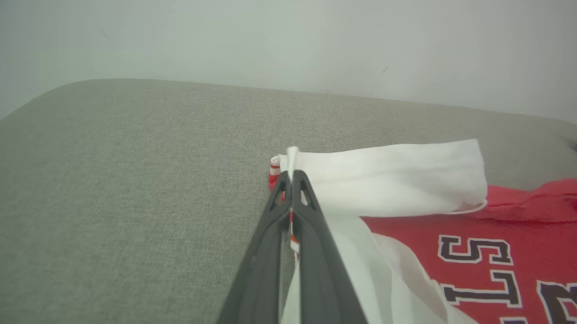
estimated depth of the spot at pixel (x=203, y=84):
12.6 inches
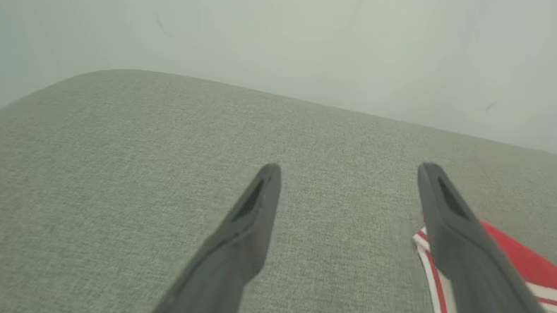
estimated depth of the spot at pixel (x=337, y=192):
11.0 inches
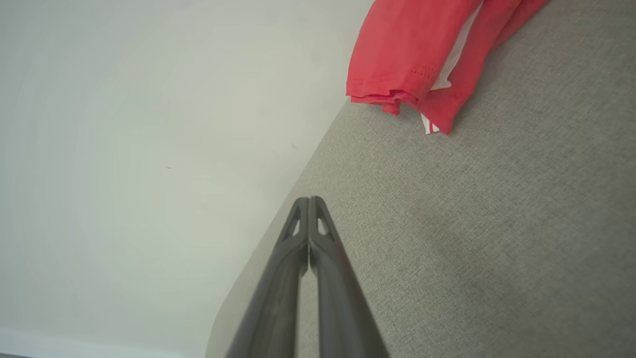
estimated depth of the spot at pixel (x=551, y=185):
5.0 inches
